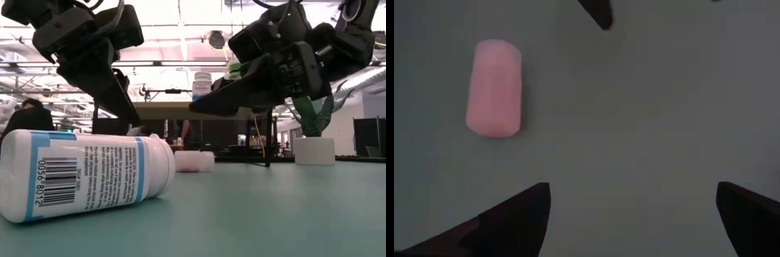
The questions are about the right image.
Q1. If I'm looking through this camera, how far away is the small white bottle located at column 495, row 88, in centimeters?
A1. Roughly 16.7 centimeters.

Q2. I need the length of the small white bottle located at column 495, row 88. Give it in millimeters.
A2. Roughly 67 millimeters.

